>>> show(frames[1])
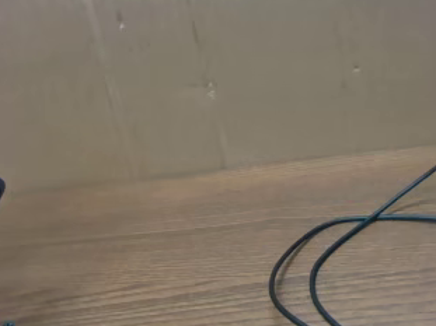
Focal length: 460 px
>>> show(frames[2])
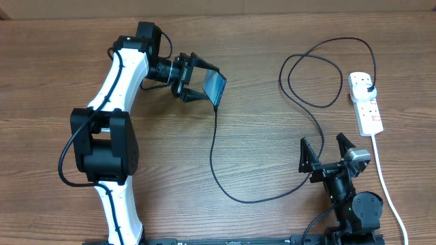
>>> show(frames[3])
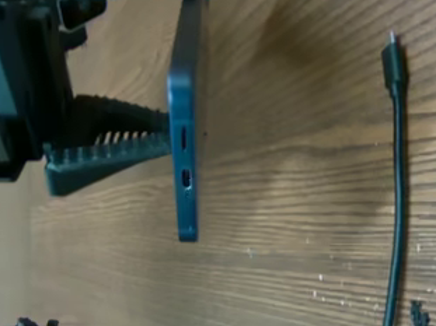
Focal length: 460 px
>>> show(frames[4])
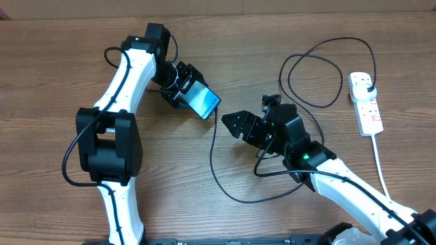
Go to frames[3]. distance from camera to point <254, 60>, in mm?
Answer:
320 mm
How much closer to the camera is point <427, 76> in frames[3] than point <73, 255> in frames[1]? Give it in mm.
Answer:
318 mm
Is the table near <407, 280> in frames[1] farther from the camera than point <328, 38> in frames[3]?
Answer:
Yes
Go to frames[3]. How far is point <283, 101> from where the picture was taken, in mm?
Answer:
292 mm
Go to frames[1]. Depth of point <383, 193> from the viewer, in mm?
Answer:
497 mm
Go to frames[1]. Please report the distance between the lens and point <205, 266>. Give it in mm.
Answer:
447 mm
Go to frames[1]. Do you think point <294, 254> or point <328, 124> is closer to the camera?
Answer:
Point <294, 254>
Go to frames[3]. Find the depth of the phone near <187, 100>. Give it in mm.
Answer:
136 mm
